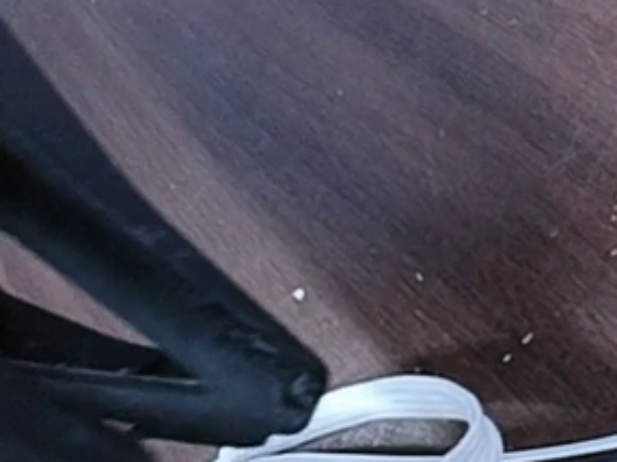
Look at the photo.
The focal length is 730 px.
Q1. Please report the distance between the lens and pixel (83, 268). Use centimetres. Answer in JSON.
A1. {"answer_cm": 9}

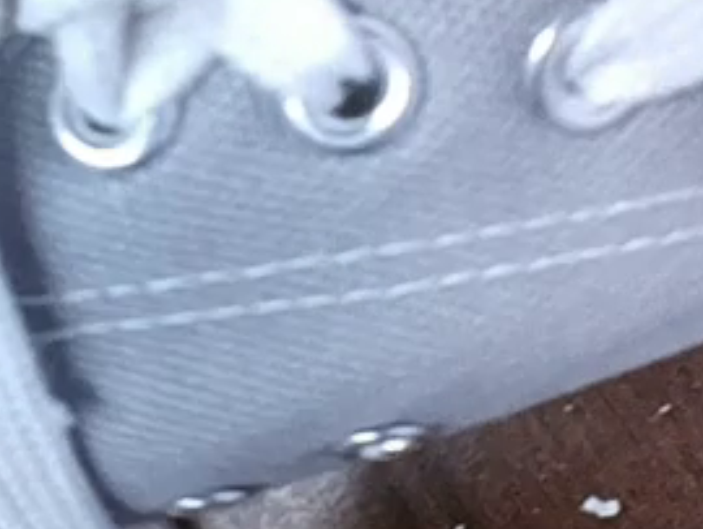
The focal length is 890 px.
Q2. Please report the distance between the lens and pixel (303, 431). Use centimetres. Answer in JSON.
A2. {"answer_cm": 7}

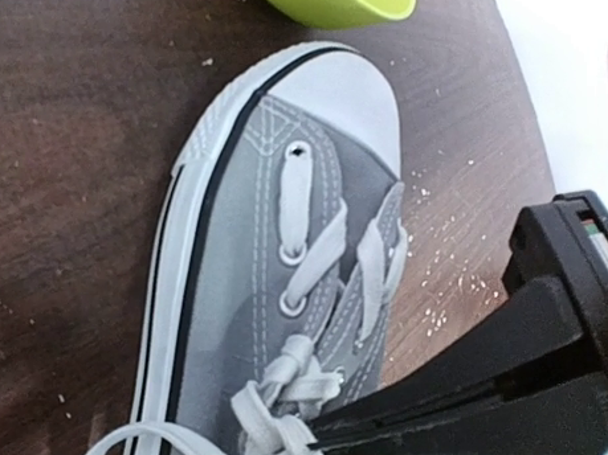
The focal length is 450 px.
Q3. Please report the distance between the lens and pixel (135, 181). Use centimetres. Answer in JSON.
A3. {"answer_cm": 14}

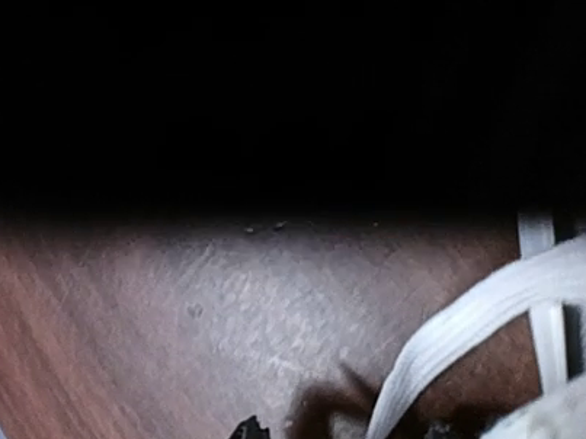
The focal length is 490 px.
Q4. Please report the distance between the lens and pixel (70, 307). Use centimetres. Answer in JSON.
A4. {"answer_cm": 13}

